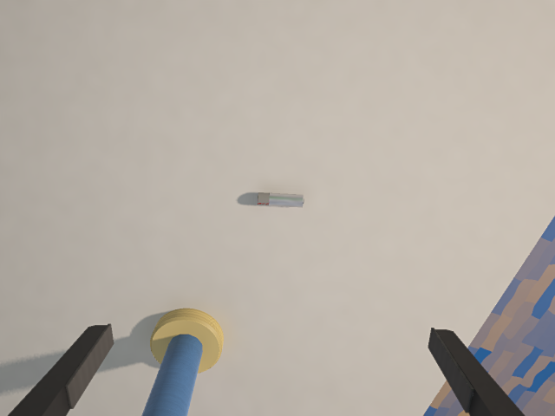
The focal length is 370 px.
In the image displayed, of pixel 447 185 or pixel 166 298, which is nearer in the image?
pixel 447 185

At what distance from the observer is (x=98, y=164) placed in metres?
0.400

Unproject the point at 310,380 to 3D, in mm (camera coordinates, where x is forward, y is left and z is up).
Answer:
(510, -46, -238)

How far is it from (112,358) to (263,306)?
21.6 centimetres

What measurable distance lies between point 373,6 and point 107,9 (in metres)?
0.250

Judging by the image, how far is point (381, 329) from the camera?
481 mm

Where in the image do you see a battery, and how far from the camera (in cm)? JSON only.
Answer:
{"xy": [280, 199], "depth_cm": 40.2}

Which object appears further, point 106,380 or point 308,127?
point 106,380

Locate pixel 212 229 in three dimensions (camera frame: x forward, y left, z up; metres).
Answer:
(0.429, 0.076, -0.025)

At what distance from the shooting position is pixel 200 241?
1.423ft

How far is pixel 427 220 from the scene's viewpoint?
428 millimetres

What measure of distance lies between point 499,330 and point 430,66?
50.48 inches

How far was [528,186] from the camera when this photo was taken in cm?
41.6

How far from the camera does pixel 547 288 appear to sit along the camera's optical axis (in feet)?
4.136

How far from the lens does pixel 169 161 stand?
15.76 inches

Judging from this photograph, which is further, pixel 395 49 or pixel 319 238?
pixel 319 238

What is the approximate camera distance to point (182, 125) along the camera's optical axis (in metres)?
0.387

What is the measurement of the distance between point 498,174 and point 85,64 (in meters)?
0.448
